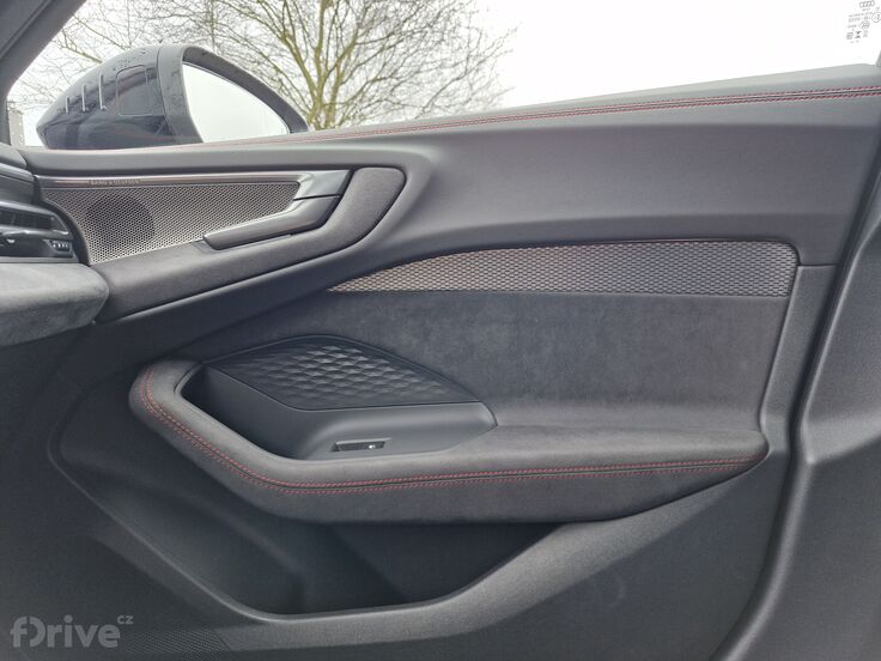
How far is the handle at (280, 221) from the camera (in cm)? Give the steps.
Opposite edges: (203, 239), (338, 202)
Actual size ≈ 16.1 cm
Size in pixels = sqrt((338 - 203)^2 + (239 - 202)^2) = 140 px
Focal length ≈ 590 px
Distance from the camera = focal length * actual size / size in pixels = 590 * 16.1 / 140 = 67.8 cm
